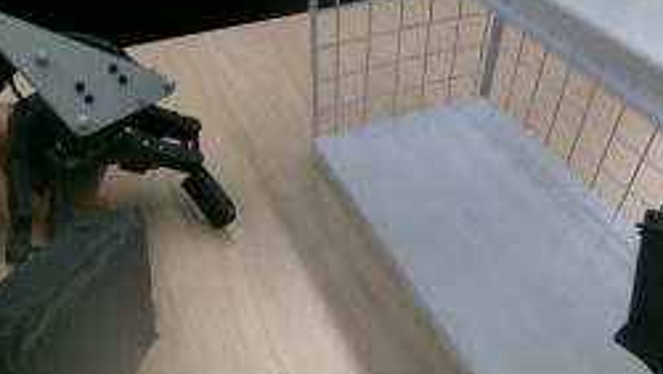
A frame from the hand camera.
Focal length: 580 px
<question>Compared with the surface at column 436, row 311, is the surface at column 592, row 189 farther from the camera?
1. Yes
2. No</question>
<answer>1.</answer>
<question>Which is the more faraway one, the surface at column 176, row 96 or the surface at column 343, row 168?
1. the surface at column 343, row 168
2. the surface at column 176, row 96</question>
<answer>2.</answer>
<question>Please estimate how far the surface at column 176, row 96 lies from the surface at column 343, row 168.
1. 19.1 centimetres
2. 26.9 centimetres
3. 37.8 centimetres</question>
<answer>1.</answer>
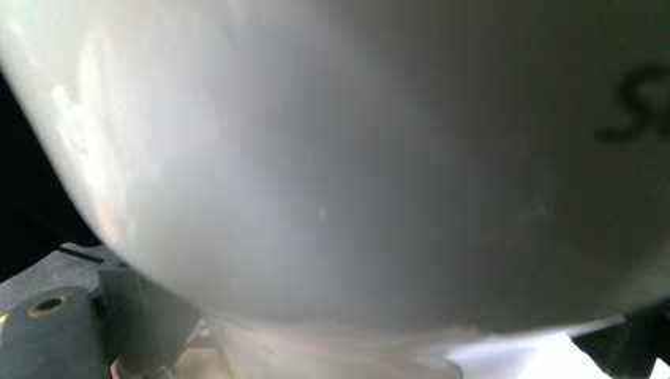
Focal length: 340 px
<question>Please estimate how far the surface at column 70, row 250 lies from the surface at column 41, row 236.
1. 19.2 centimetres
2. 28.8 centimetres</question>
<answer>1.</answer>
